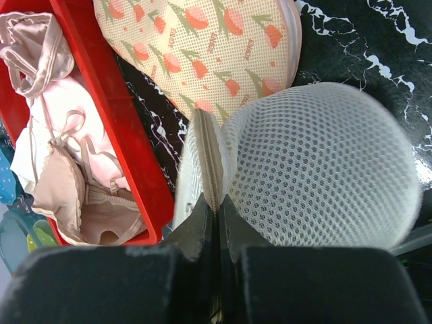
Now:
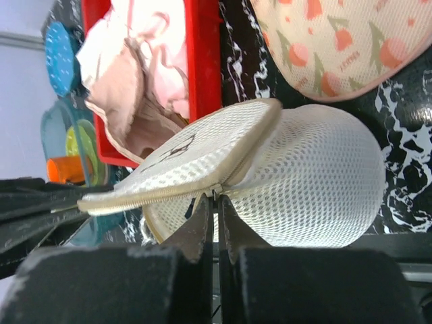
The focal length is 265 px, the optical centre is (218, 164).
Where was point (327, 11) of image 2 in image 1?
[211, 69]
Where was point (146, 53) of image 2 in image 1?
[75, 146]
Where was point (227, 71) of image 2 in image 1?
[154, 137]
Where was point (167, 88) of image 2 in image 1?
[105, 171]
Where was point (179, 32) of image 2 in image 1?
[96, 121]
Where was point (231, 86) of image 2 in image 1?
[162, 148]
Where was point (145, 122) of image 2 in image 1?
[95, 207]
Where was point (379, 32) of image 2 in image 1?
[255, 75]
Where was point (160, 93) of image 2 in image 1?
[100, 176]
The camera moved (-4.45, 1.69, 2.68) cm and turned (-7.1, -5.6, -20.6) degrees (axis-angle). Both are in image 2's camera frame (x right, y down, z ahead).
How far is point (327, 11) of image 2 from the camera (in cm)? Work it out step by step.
In image 1: (211, 69)
Lens distortion: small
Without the rotation = (211, 69) rotated by (7.1, 5.6, 20.6) degrees = (279, 38)
Shift in x = 279 - 327 = -48 px
Pixels from centre = 279 - 218 = 61 px
Depth = (focal length · move right - pixels from centre · move ahead) / shift = (265 · (-4.45) - 61 · 2.68) / (-48) = (-1179.25 - 163.48) / (-48) = -1342.73 / (-48) = 28.0 cm
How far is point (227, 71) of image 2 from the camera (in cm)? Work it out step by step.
In image 1: (154, 137)
Lens distortion: small
Without the rotation = (154, 137) rotated by (7.1, 5.6, 20.6) degrees = (199, 88)
Shift in x = 199 - 227 = -28 px
Pixels from centre = 199 - 218 = -19 px
Depth = (focal length · move right - pixels from centre · move ahead) / shift = (265 · (-4.45) - (-19) · 2.68) / (-28) = (-1179.25 - (-50.92)) / (-28) = -1128.33 / (-28) = 40.3 cm
